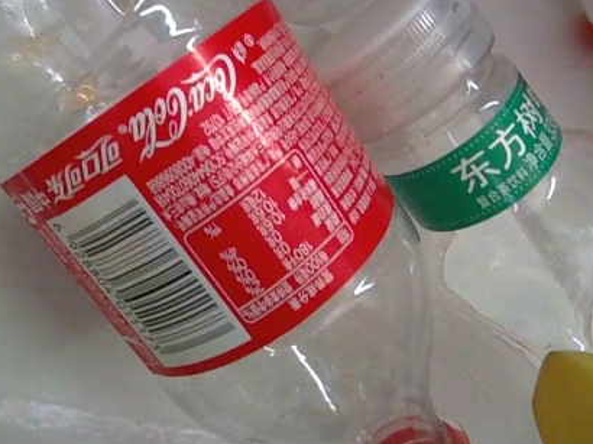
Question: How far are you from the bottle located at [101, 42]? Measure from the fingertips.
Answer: It's 59 mm.

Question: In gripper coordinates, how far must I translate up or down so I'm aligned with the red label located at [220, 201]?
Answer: It's 30 mm up in the gripper's frame.

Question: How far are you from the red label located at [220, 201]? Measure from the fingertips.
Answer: It's 31 mm.

